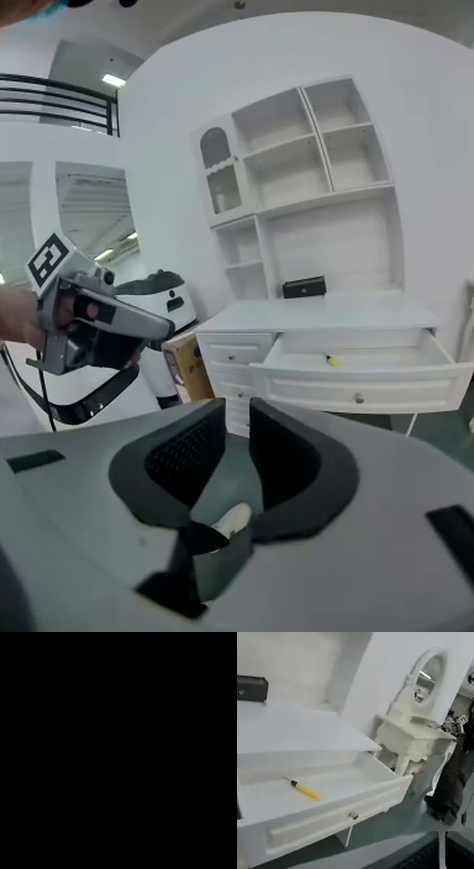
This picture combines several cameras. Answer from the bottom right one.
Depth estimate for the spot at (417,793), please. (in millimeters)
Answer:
1931mm, roughly.
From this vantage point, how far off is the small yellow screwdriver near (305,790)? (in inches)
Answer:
Around 24.9in.
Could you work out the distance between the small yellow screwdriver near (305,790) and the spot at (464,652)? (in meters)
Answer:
Best guess: 2.300m.
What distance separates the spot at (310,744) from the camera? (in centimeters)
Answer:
The spot at (310,744) sits about 67.6cm away.
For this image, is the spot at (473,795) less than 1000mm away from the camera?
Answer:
No.
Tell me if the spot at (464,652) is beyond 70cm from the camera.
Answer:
Yes.
